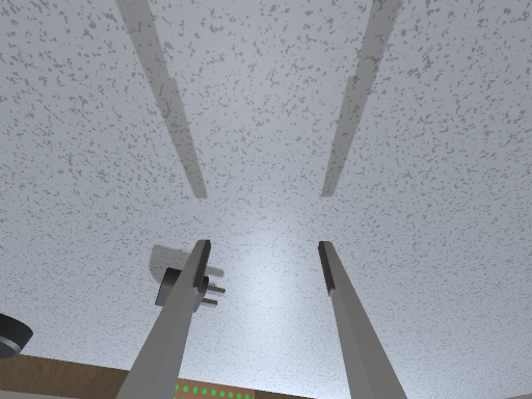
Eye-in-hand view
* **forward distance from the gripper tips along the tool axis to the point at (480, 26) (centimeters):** 1.5
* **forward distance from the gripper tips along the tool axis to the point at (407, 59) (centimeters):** 1.5
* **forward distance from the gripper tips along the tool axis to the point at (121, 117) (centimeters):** 1.4
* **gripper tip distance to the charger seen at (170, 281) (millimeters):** 86
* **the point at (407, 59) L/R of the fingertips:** right
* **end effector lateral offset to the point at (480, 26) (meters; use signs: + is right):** +0.086
